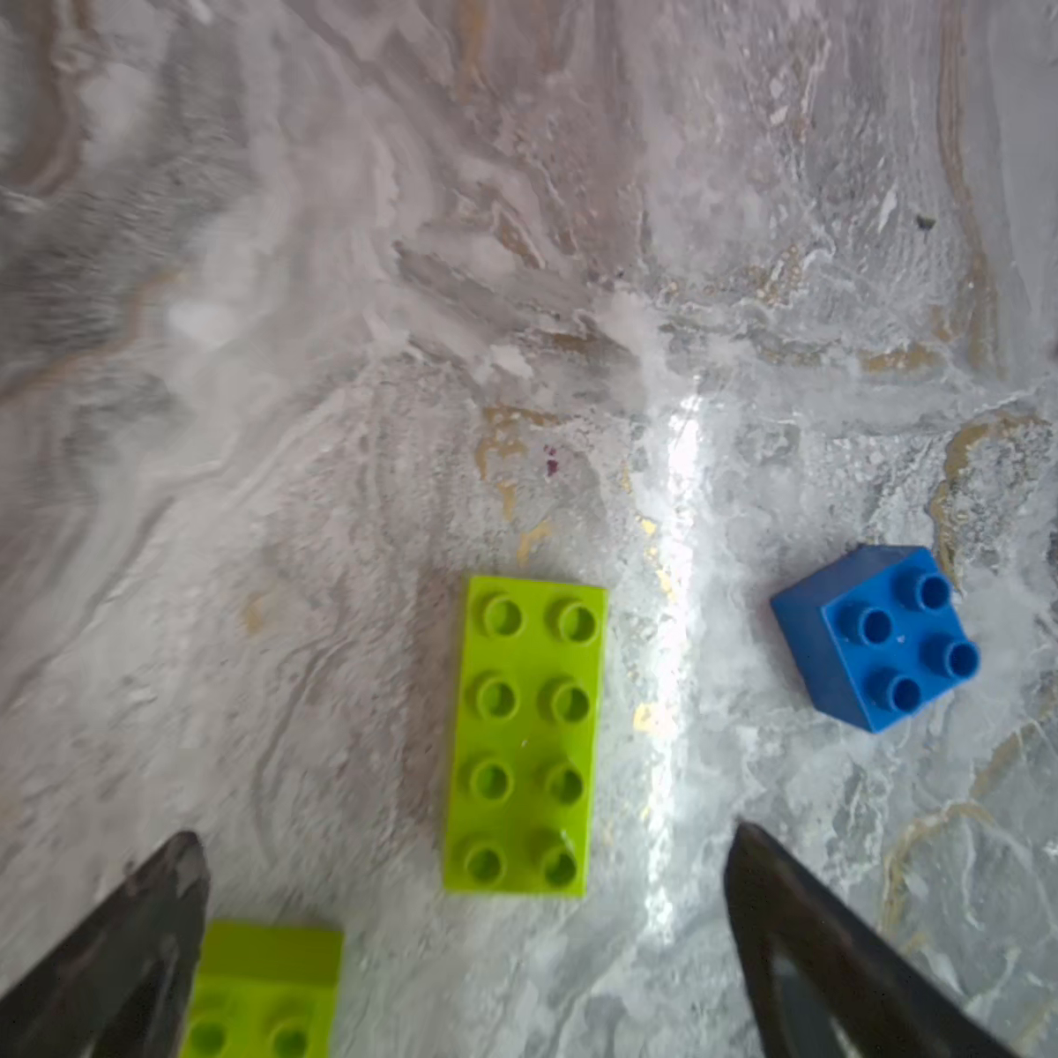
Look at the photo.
Operator: how far apart the stepped lime green lego block at pixel (517, 817) and the blue brick at pixel (871, 626)
[inches]
Robot: About 3.6 in.
Operator: From where this photo was taken, how far away is the stepped lime green lego block at pixel (517, 817), in inches?
Robot: About 5.1 in.
Operator: Looking at the picture, what's the actual width of the stepped lime green lego block at pixel (517, 817), in inches?
Robot: About 1.2 in.
